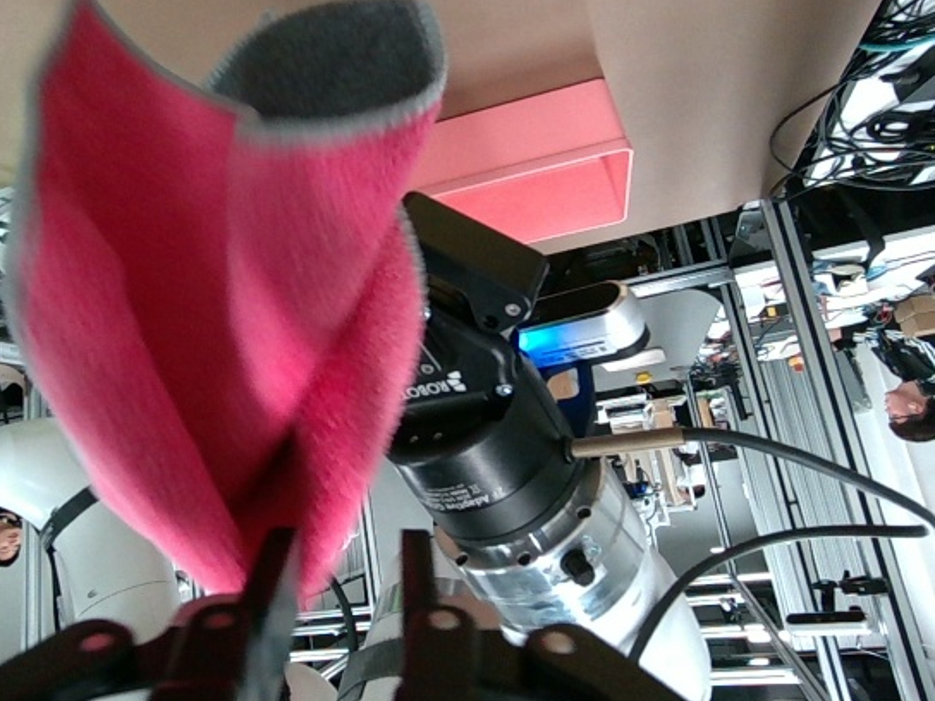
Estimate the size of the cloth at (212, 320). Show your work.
True size ≈ 12.9 cm
Opposite edges: (190, 572), (236, 49)
Size in pixels = √((236 − 190)² + (572 − 49)²) = 525 px
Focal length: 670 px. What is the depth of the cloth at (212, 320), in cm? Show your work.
Distance from the camera = focal length × true size ÷ size in pixels = 670 × 12.9 ÷ 525 = 16.5 cm
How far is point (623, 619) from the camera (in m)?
0.317
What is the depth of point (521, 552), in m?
0.300
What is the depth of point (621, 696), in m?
0.096
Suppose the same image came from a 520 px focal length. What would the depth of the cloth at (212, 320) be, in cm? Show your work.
Distance from the camera = focal length × true size ÷ size in pixels = 520 × 12.9 ÷ 525 = 12.8 cm
